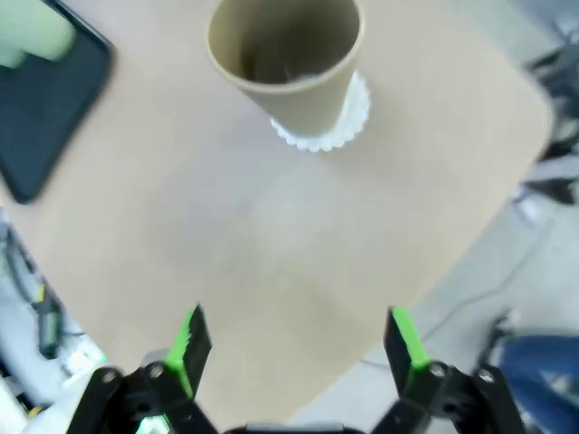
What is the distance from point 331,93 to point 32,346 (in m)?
0.818

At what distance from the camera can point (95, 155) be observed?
34.2 cm

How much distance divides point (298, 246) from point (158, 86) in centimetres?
23.6

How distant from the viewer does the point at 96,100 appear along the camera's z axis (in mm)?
339

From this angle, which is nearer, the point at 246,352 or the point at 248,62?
the point at 248,62

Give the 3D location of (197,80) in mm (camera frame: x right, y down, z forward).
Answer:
(-103, -155, 318)

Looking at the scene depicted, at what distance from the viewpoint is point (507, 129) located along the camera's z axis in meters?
0.273

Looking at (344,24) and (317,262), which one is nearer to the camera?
(344,24)

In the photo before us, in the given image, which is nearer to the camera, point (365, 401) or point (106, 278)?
point (106, 278)

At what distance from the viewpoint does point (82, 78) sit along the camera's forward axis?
0.336 metres

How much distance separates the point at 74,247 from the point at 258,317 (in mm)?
253

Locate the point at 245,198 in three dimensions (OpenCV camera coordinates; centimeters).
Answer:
(-4.7, -2.6, 31.8)

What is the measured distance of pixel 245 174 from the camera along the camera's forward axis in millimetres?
316

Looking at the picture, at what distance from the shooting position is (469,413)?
0.269 feet

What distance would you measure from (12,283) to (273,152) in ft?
2.347

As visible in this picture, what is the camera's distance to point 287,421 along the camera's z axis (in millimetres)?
327

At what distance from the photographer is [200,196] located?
1.064ft

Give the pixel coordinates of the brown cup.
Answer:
(288, 63)
